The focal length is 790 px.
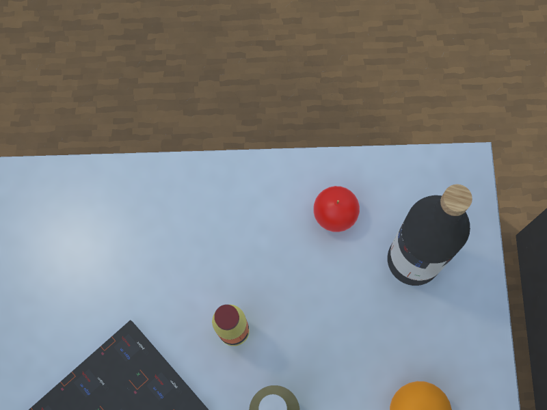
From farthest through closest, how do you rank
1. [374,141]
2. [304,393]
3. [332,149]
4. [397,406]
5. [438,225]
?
[374,141] > [332,149] > [304,393] > [397,406] > [438,225]

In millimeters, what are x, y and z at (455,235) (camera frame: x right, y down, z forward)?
(207, 35, 896)

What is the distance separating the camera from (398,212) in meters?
1.132

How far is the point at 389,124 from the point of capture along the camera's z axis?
1.849 meters

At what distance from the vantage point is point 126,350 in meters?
1.073

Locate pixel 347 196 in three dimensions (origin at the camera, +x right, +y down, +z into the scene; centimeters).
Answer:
(10.1, -1.2, 108.1)

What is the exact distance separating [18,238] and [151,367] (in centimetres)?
27.4

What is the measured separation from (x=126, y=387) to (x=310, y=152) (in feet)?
1.390

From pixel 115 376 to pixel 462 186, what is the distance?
0.537 meters

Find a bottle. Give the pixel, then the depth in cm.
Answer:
(431, 236), 89.9 cm

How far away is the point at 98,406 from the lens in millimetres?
1053

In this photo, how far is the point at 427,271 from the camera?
1.006m

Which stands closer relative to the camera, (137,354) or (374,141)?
(137,354)

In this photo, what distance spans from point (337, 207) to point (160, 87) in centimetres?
93.4

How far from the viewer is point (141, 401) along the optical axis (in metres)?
1.053

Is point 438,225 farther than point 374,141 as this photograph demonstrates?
No

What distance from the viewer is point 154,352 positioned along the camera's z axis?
107.1cm

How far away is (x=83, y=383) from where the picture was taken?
1.062 metres
